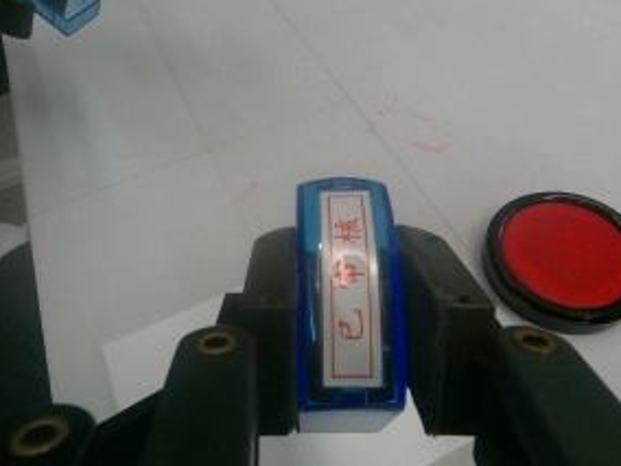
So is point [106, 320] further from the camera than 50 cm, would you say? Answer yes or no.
no
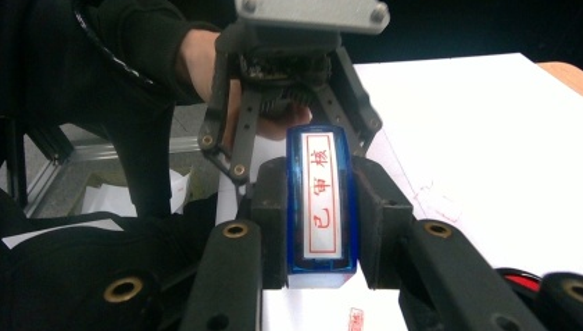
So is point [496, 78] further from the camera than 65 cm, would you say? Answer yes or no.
no
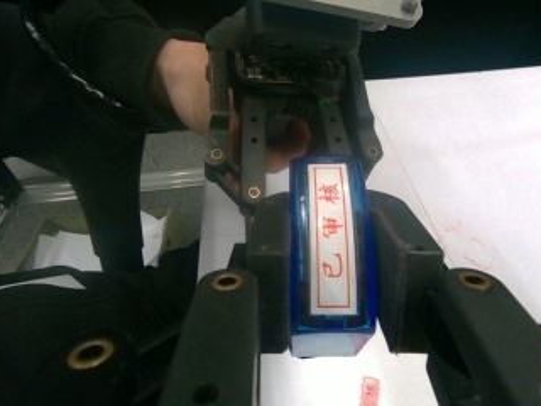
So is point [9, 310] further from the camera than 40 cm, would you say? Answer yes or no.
no
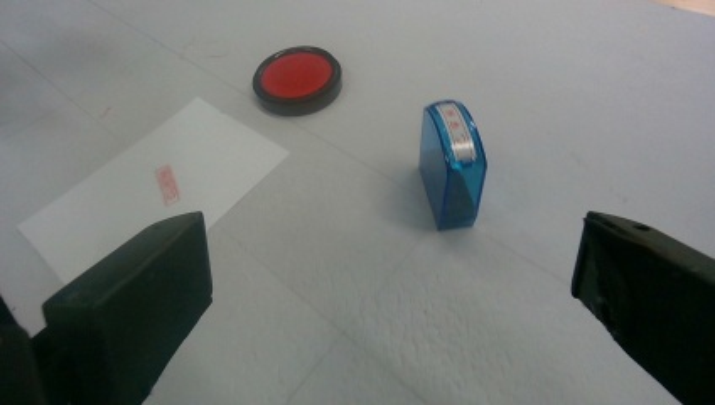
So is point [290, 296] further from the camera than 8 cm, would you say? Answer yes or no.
yes
